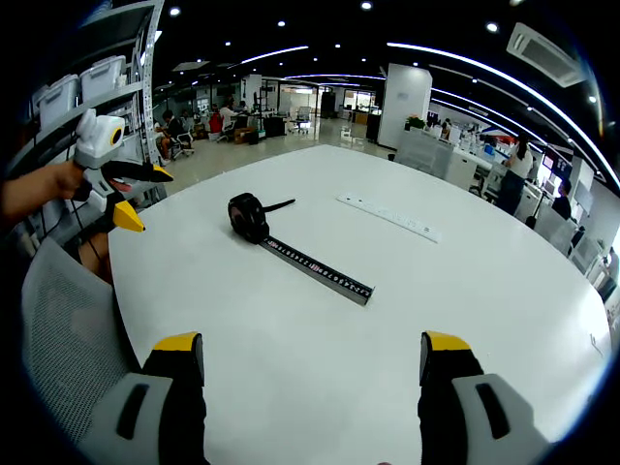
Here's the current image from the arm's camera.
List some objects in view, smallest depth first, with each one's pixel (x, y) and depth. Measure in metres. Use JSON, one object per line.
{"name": "black tape measure", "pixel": [246, 214], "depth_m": 0.361}
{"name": "white ruler", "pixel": [412, 225], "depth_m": 0.481}
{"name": "green potted plant", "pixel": [415, 121], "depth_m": 2.821}
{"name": "gray mesh chair", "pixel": [181, 144], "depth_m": 3.294}
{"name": "cardboard box", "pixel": [239, 134], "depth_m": 4.034}
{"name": "cardboard box", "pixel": [200, 132], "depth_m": 4.396}
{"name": "gray mesh chair", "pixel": [302, 121], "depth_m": 4.949}

